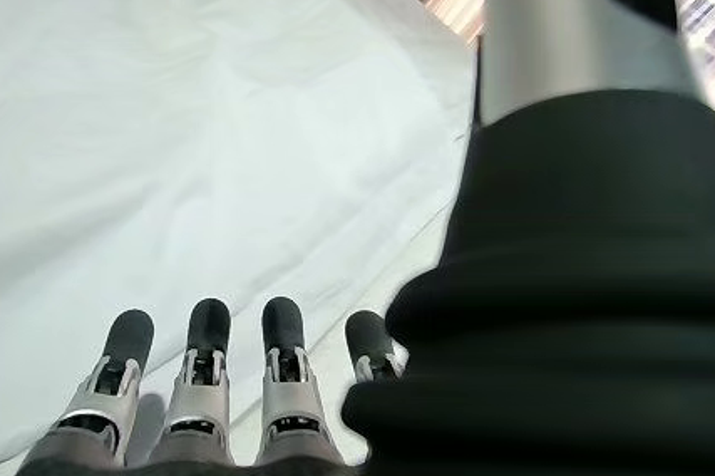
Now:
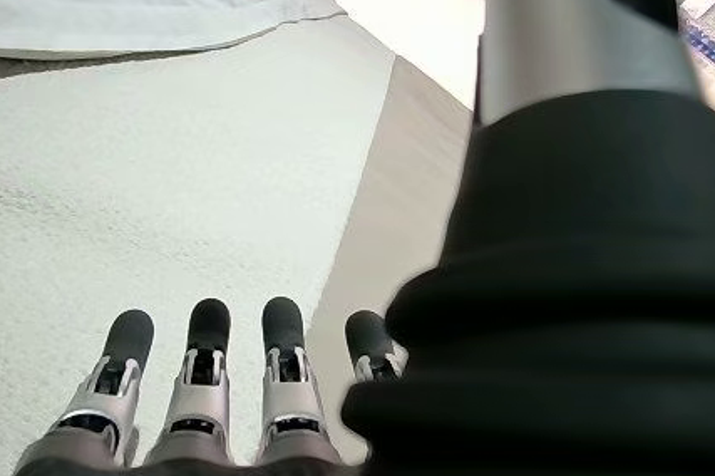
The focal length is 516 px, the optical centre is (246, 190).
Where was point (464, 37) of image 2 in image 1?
hidden
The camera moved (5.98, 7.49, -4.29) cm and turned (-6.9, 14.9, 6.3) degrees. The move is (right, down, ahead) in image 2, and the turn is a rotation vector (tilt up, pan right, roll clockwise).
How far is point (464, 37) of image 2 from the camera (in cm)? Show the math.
Match in image 1: hidden, so can't triangulate
Depth by eye ~ 296.3 cm
